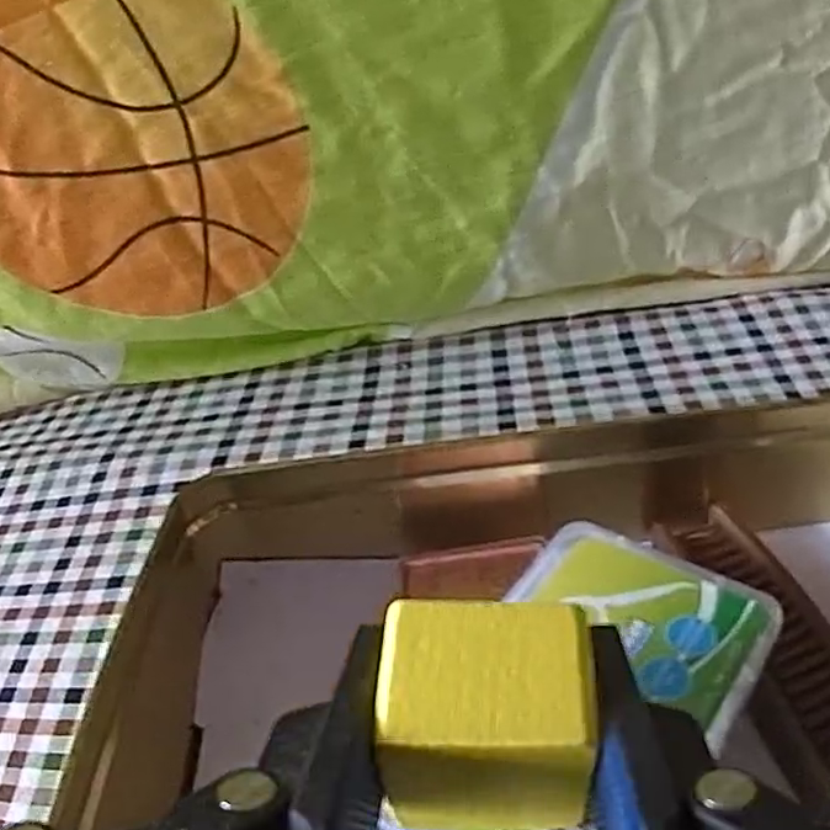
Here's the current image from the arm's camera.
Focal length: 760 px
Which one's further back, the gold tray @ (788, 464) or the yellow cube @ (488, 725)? the gold tray
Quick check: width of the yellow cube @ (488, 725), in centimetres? about 2.8 cm
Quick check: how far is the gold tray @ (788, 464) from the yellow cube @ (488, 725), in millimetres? about 138 mm
